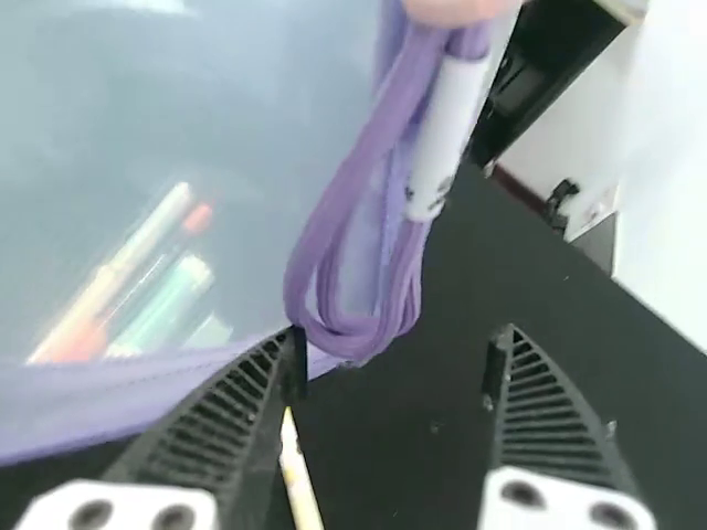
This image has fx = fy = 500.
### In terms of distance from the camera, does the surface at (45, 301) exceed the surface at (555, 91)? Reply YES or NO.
NO.

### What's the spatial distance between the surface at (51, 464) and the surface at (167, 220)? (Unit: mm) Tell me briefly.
Just about 150 millimetres.

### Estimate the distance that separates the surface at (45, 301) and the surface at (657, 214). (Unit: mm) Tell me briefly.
It comes to 1373 millimetres.

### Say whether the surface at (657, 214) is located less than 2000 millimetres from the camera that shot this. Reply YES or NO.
YES.

